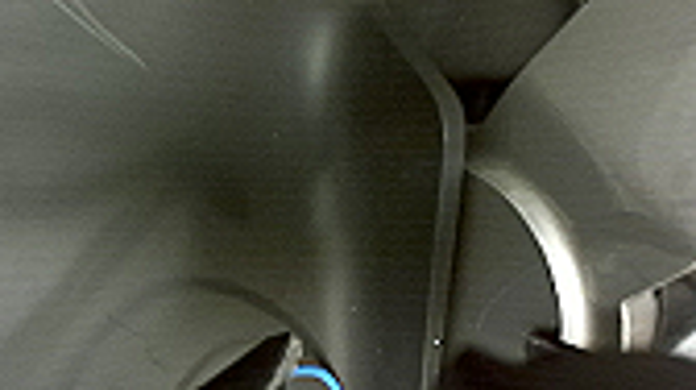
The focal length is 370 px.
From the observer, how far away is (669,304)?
113mm

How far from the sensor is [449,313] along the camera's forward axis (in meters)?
0.160

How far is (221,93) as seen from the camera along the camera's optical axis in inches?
5.13

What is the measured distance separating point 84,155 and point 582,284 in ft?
0.526

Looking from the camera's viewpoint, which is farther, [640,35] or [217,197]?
[217,197]

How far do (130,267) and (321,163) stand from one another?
79 mm

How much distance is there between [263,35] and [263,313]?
0.361ft

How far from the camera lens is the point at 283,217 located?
5.96 inches

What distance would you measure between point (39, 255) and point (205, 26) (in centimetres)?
9.0

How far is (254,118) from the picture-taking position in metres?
0.137

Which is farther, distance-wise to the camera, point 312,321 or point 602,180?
point 312,321

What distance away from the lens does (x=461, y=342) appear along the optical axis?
0.159m

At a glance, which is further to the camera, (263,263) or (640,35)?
(263,263)

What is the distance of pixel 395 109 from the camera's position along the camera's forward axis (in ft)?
0.448

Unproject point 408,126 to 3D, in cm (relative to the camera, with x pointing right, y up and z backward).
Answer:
(2.4, 2.9, -13.5)

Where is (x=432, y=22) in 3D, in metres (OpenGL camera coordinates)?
(0.050, 0.101, -0.205)

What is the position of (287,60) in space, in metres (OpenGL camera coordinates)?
(-0.020, 0.054, -0.138)

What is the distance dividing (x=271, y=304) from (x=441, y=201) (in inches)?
3.28

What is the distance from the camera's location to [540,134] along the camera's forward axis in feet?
0.403

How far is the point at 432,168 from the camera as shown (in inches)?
5.22

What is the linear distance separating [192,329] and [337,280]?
0.204ft
